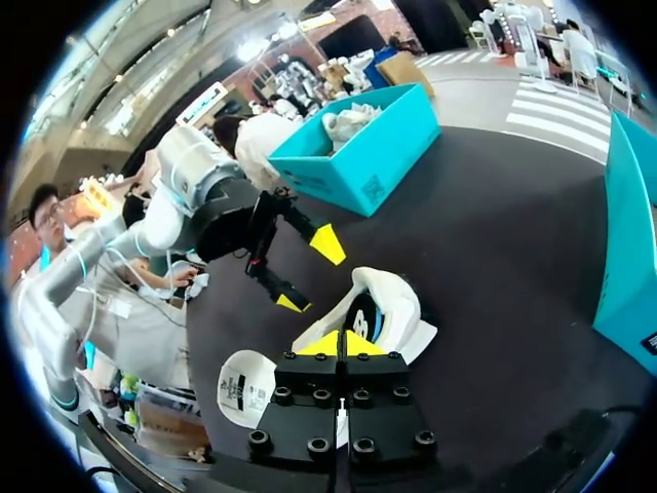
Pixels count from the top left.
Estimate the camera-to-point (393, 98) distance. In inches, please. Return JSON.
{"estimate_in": 16.4}
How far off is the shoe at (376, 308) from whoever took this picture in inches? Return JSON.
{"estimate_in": 7.4}
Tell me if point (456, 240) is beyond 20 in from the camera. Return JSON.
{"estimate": false}
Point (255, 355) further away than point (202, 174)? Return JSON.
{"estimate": false}
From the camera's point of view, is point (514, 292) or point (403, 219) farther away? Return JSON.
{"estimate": "point (403, 219)"}
